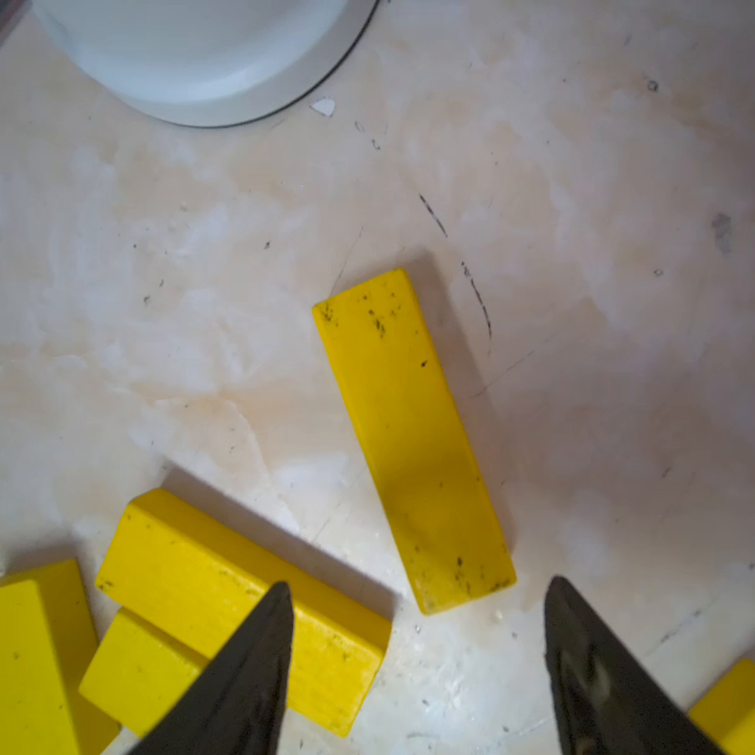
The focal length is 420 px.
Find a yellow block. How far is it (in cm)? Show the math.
Location: (184, 572)
Endpoints: (116, 534), (371, 682)
Span in the image = √((371 − 116)² + (682 − 534)²) = 295 px
True span ≈ 8.9 cm
Distance from the camera = focal length × true span ÷ span in the image = 420 × 8.9 ÷ 295 = 12.7 cm
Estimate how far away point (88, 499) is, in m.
0.15
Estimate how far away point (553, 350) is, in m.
0.13
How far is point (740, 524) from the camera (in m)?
0.13
